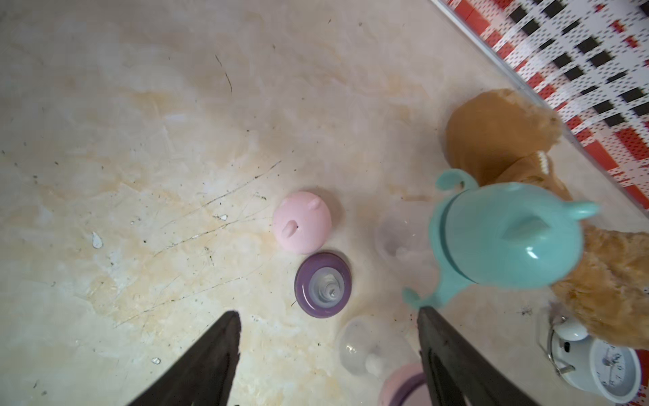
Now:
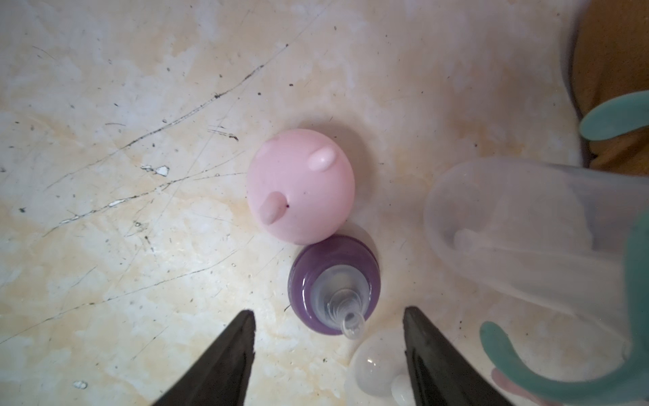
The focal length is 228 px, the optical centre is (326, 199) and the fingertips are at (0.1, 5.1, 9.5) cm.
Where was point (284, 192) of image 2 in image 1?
[296, 220]
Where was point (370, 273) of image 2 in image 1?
[345, 275]
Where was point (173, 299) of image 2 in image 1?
[222, 298]
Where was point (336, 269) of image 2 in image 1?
[324, 270]
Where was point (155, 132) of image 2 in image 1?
[222, 197]
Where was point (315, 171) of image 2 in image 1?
[310, 209]
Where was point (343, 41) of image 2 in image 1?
[321, 147]
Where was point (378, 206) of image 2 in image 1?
[348, 235]
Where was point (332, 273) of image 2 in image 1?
[321, 273]
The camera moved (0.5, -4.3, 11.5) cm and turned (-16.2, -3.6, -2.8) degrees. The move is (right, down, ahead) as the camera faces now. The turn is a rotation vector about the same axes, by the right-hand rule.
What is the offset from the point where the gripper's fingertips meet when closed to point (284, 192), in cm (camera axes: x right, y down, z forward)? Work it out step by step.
In image 1: (296, 220)
Lens distortion: small, but non-square pixels can throw off triangulation
Estimated depth ≈ 11.2 cm
Right of the camera = (x - centre x) × depth / focal length = (284 - 326) × 11.2 / 228 = -2.1 cm
Down from the camera = (y - centre y) × depth / focal length = (192 - 199) × 11.2 / 228 = -0.3 cm
Offset = (right, down, depth) - fingertips = (-2.1, -0.3, 11.2) - (0.1, 5.1, 9.5) = (-2.2, -5.4, 1.7) cm
Would the fingertips close on that exact spot? no
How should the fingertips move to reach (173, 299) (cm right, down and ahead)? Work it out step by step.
In image 1: (222, 298)
Lens distortion: small
Without the rotation = (222, 298) rotated by (16.2, 3.6, 2.8) degrees = (243, 222)
Shift in y = 222 - 299 = -77 px
Pixels from centre = 222 - 199 = 23 px
Depth = (focal length × move down - pixels from centre × move ahead) / shift = (228 × (-4.3) - 23 × 11.5) / (-77) = (-980.4 - 264.5) / (-77) = -1244.9 / (-77) = 16.2 cm
Right of the camera ≈ -11.0 cm
Down from the camera ≈ 6.6 cm
Offset = (right, down, depth) - fingertips = (-11.0, 6.6, 16.2) - (0.1, 5.1, 9.5) = (-11.1, 1.5, 6.7) cm
Would the fingertips close on that exact spot? no
